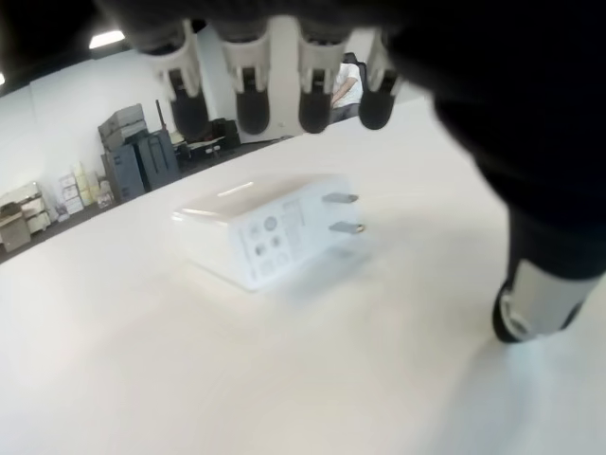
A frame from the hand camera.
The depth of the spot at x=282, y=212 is 14.7 centimeters.
